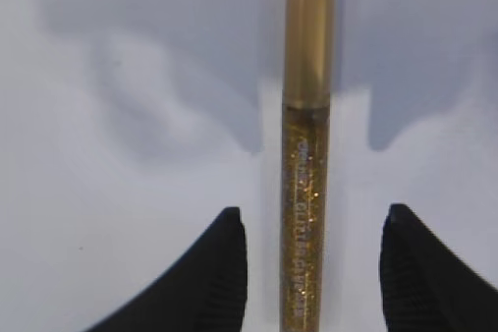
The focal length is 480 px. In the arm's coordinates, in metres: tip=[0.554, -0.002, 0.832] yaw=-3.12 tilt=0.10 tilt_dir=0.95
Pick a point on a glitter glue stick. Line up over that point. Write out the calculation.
Glitter glue stick: pixel (305, 167)
Spot straight below the gripper: (315, 164)
Error right in the picture ≈ -0.003 m
Error up in the picture ≈ -0.001 m
Picture right, in the arm's axes = (cos(yaw), sin(yaw)) = (cos(-3.12), sin(-3.12)) = (-1.000, -0.022)
Picture up, in the arm's axes = (-sin(yaw), cos(yaw)) = (0.022, -1.000)
Move = error right × picture right + error up × picture up = -0.003 × (-1.000, -0.022) + (-0.001) × (0.022, -1.000) = (0.003, 0.001) m
New position = tip + move = (0.554, -0.002) + (0.003, 0.001) = (0.557, -0.001) m
Length of the move = √(0.003² + 0.001²) = 0.003 m
Already lined up (within 0.02 m)? 0.003 < 0.02, so yes
